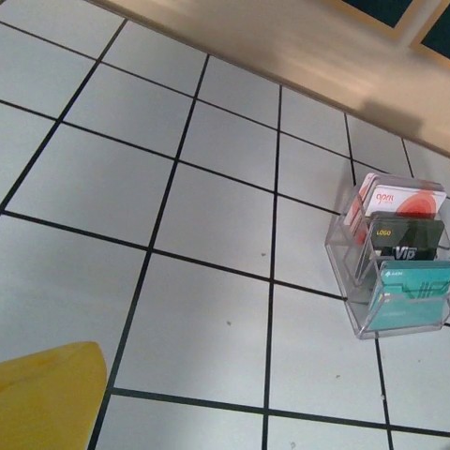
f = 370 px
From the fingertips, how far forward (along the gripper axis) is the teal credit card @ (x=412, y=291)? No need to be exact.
Still 19 centimeters.
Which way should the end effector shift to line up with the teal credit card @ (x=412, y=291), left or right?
Right.
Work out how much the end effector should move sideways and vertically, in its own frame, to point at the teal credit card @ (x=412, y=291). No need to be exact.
It's 11 centimeters to the right and 12 centimeters down in the gripper's frame.
